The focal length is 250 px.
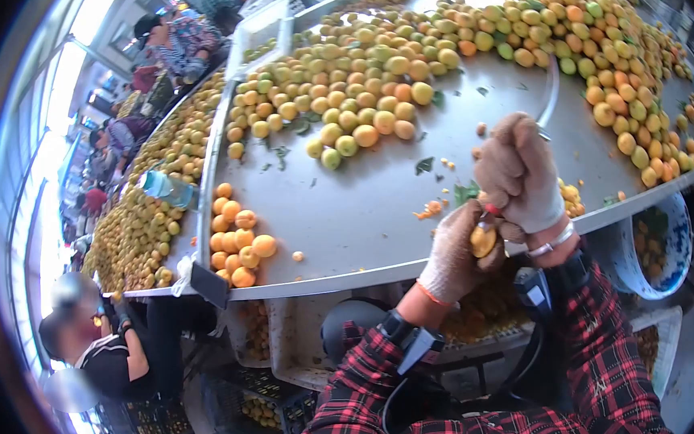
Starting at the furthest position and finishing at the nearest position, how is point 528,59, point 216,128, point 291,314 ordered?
1. point 291,314
2. point 216,128
3. point 528,59

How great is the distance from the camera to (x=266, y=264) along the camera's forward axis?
1.888 ft

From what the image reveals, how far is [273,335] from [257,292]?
0.46 metres

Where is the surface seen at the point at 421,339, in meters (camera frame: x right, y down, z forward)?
(0.081, 0.138, 0.246)

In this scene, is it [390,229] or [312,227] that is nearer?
[390,229]

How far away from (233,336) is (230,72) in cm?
116.7

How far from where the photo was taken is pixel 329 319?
39.5 cm

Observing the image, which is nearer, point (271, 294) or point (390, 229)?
point (390, 229)

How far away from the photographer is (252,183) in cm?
65.4

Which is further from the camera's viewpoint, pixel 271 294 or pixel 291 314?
pixel 291 314

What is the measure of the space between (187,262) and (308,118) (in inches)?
21.00

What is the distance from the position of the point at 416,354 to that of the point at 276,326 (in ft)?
2.51

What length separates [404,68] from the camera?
0.48 meters

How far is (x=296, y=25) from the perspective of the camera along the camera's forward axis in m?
0.90

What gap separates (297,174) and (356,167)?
154 mm

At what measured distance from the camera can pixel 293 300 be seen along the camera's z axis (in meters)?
1.00

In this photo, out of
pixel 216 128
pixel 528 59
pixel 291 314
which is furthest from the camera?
pixel 291 314

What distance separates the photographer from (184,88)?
1102mm

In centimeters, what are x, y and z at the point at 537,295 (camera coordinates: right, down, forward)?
(19.3, 8.3, 19.0)

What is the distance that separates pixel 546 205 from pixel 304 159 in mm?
519

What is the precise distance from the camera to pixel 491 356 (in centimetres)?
60.9

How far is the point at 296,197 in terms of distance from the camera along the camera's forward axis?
570 millimetres

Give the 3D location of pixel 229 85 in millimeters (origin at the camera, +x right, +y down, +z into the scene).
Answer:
(-493, -529, 826)
